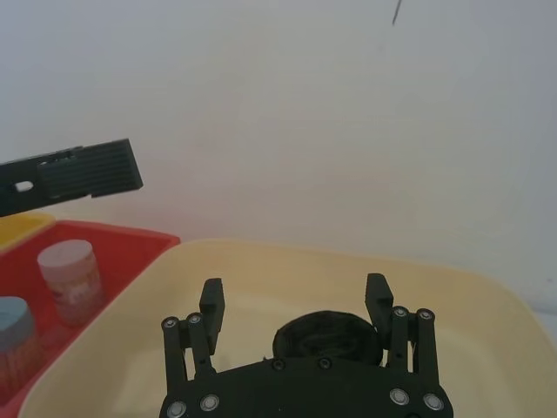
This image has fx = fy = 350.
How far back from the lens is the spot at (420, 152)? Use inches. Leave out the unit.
14.8
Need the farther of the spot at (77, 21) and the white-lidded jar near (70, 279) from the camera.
spot at (77, 21)
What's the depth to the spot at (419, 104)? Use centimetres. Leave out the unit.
35.6
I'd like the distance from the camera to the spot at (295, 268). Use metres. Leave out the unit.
0.389
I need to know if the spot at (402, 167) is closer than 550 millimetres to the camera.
Yes
